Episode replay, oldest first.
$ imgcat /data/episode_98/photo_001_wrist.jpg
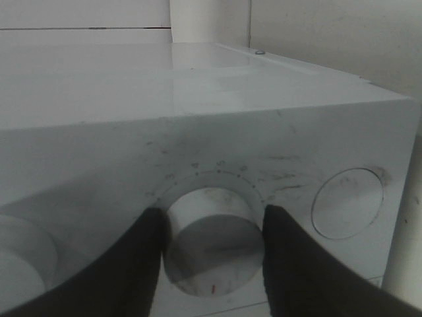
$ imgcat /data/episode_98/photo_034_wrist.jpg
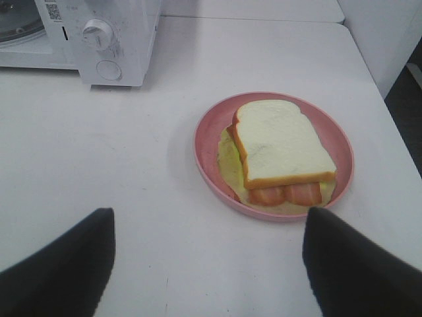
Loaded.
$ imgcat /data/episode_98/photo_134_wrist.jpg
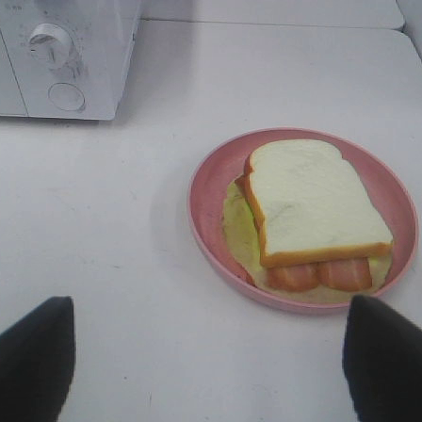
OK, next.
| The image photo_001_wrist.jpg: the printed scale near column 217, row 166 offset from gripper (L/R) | 3 mm right |
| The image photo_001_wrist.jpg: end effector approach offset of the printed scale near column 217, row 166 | 11 mm |
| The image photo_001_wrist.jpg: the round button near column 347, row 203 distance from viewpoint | 145 mm |
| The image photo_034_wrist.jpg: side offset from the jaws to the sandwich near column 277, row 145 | 87 mm right |
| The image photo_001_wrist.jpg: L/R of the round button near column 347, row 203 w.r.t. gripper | right |
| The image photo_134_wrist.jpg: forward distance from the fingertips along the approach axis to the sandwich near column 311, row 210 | 265 mm |
